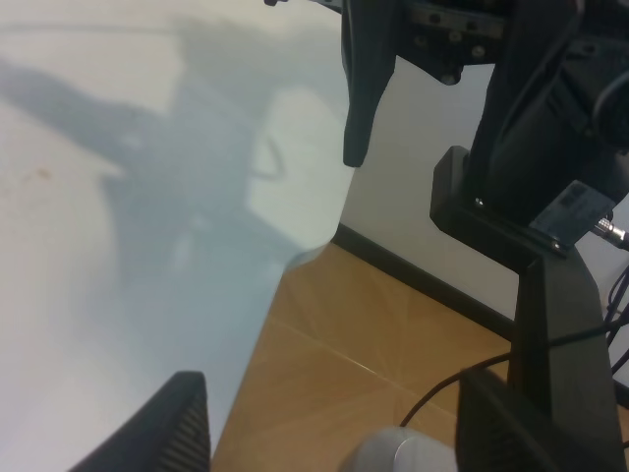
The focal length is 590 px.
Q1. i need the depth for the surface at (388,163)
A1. 1.42 meters

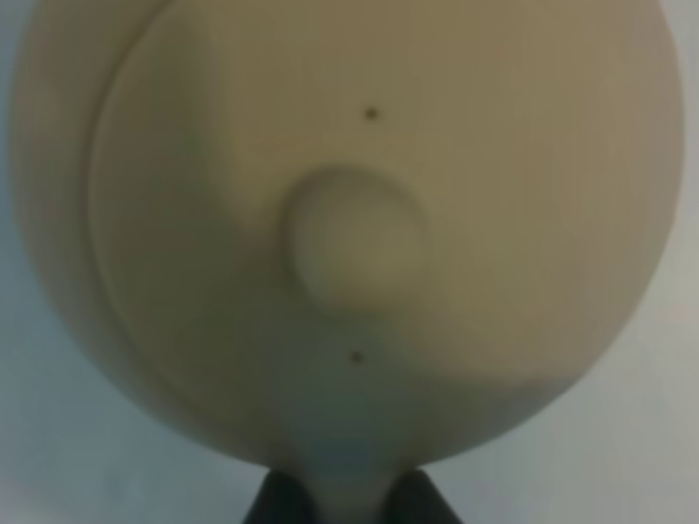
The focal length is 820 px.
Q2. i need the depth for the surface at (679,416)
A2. 0.21 meters

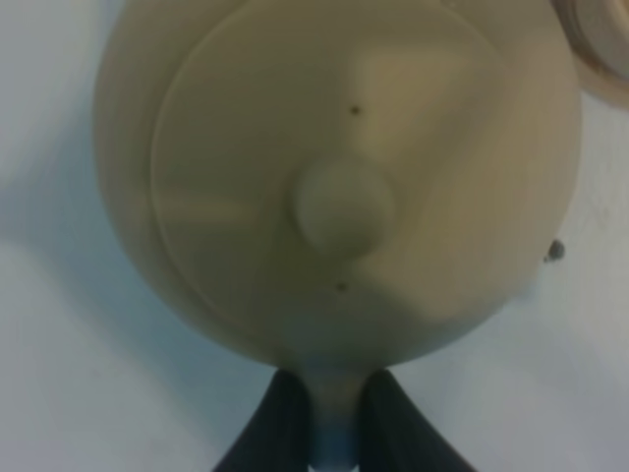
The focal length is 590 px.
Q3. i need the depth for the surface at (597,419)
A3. 0.20 meters

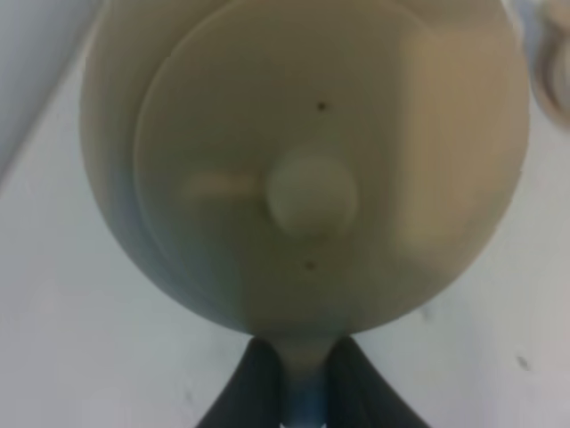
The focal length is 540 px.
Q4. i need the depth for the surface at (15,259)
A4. 0.41 meters

